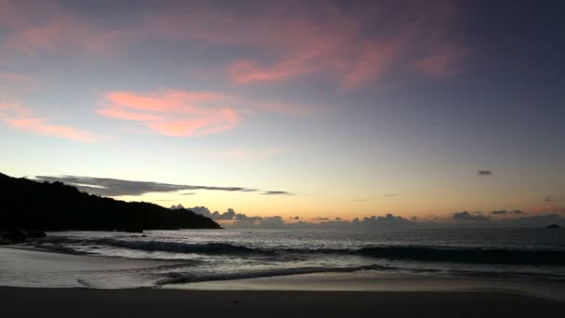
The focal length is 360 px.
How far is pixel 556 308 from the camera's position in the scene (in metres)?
9.42

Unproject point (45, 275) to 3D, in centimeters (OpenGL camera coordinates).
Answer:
(-918, -451, -1411)

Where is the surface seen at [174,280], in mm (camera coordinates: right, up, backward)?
(-4131, -4628, -13922)

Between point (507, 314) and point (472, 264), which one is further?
point (472, 264)

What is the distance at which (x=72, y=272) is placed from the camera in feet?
50.6

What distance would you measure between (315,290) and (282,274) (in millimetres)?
5245

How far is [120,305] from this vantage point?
8820 millimetres

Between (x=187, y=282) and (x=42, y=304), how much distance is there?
566cm

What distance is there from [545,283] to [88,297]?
17.1 meters

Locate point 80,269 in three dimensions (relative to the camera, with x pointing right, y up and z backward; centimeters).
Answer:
(-942, -513, -1700)

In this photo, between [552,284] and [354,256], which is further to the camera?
[354,256]

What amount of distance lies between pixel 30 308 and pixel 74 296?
1.57m

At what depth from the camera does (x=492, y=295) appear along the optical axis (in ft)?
36.6

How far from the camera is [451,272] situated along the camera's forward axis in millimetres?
18781

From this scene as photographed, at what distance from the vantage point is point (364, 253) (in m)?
30.0

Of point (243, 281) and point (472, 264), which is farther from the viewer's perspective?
point (472, 264)

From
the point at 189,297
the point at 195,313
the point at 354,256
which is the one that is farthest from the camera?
the point at 354,256

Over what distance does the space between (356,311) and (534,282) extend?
11.3 metres

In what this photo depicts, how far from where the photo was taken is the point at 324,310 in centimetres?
877

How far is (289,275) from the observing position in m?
16.6

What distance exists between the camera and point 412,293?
11.4 metres

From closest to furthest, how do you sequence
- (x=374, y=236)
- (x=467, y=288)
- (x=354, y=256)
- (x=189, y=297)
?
(x=189, y=297)
(x=467, y=288)
(x=354, y=256)
(x=374, y=236)

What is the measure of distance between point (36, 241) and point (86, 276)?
132 feet
